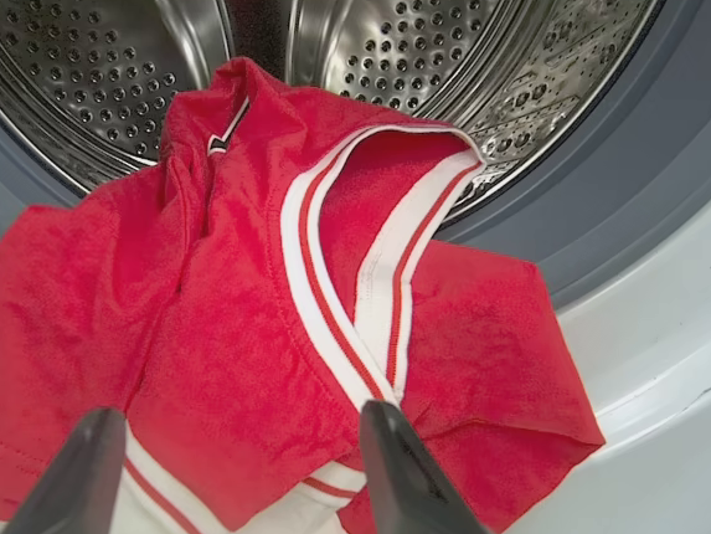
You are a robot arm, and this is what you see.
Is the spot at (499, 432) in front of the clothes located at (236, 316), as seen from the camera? No
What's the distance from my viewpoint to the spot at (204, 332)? 17 centimeters
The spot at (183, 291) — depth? 17 centimeters
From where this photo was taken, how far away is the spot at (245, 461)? 17 centimeters
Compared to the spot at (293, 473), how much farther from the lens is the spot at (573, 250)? 6 centimeters
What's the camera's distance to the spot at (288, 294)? 17 centimeters
